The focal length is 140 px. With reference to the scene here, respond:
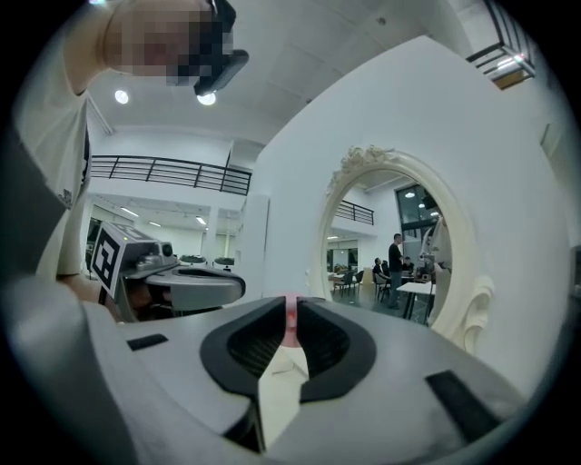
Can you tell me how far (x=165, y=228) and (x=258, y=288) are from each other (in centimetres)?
529.9

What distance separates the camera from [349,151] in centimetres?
41.6

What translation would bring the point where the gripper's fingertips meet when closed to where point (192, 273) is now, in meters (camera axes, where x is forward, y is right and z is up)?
(0.045, -0.123, -0.005)

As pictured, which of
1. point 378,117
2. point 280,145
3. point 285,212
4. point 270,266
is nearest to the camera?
point 378,117

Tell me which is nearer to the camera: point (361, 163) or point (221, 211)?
point (361, 163)

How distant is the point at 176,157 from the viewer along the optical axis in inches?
118.64

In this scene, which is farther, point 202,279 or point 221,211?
point 221,211

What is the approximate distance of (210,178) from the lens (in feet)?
10.995

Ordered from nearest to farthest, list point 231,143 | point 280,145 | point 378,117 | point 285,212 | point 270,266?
point 378,117, point 285,212, point 270,266, point 280,145, point 231,143

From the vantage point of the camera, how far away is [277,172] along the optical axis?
136.2 cm

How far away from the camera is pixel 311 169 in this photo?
72.4 cm

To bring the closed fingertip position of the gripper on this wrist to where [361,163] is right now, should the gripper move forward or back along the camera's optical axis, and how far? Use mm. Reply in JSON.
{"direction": "forward", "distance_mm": 284}

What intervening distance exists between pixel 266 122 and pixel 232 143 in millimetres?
1337

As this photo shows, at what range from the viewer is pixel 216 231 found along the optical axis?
3.213m

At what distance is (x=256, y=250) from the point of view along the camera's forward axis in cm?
139.8

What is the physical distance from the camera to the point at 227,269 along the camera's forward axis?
2.546 meters

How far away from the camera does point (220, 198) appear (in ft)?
10.918

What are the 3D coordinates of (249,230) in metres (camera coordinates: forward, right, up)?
(1.393, -0.439, -0.006)

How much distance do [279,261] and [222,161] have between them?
401.2 cm

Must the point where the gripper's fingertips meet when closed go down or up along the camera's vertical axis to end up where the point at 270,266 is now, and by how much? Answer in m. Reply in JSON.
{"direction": "down", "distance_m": 0.281}

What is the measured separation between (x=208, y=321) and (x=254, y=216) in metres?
1.432

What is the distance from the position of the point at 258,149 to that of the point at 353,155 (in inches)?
185.90

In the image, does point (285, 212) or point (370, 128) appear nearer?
point (370, 128)

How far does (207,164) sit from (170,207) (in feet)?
5.547

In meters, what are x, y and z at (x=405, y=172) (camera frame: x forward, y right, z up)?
(0.273, 0.288, 0.146)

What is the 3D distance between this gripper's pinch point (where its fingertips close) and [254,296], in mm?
1435

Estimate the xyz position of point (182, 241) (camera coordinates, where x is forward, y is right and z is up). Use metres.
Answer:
(4.404, -4.156, -0.435)
